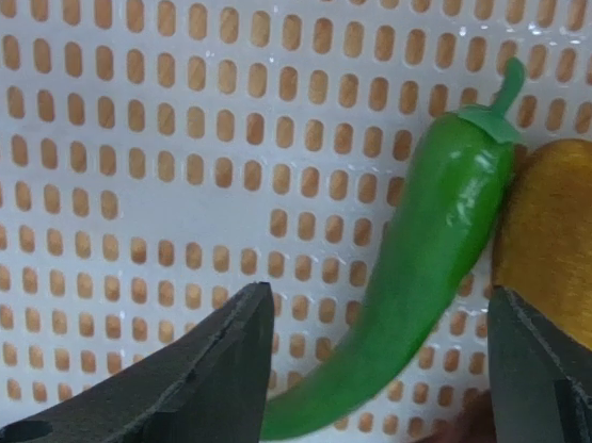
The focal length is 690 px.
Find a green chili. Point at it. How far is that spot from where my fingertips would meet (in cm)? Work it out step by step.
Where the fingertips would meet: at (382, 310), depth ~ 14.9 cm
Green chili: at (422, 272), depth ~ 21.1 cm
Ahead = object depth - fingertip depth = 21.1 - 14.9 = 6.2 cm
Right of the fingertips ~ 1.2 cm
Down from the fingertips ~ -0.4 cm
Distance = sqrt(ahead**2 + right**2 + down**2) = sqrt(6.2**2 + 1.2**2 + (-0.4)**2) = 6.3 cm
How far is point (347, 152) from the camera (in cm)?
23.0
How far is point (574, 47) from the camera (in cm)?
21.7
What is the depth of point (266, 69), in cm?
22.0
